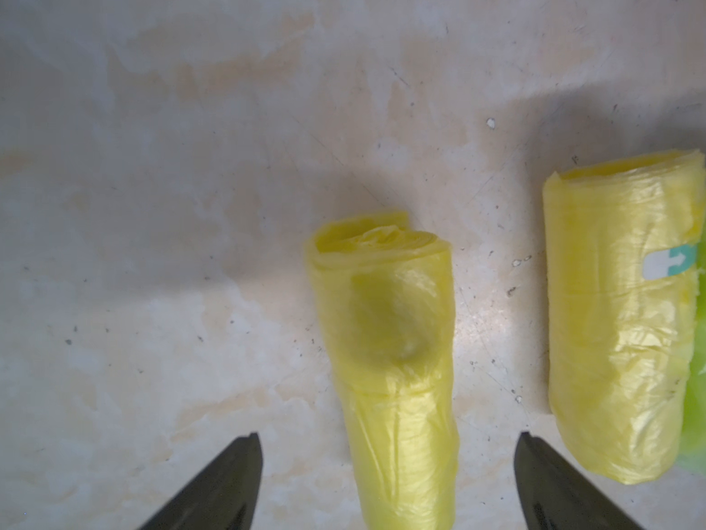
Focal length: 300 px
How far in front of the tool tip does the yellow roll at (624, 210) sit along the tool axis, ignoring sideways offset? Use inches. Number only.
1.7
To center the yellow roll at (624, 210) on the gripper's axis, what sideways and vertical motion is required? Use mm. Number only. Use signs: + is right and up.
85, 59
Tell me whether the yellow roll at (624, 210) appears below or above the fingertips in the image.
above
